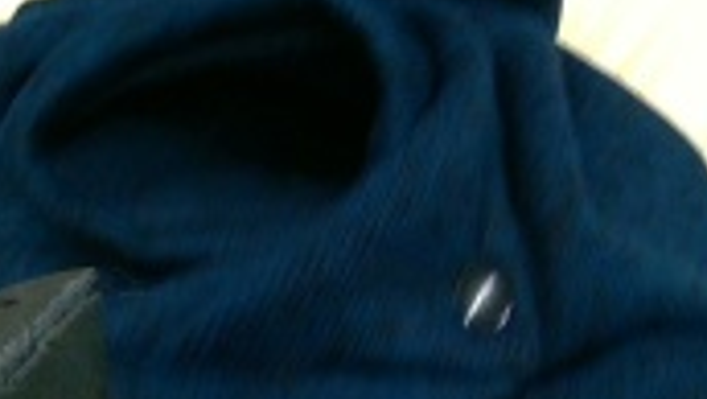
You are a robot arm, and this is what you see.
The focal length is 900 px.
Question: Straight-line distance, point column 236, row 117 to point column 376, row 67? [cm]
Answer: about 3.9 cm

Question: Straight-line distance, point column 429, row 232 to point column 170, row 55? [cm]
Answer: about 7.2 cm

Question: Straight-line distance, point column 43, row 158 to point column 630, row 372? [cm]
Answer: about 12.6 cm

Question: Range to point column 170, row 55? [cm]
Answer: about 19.5 cm

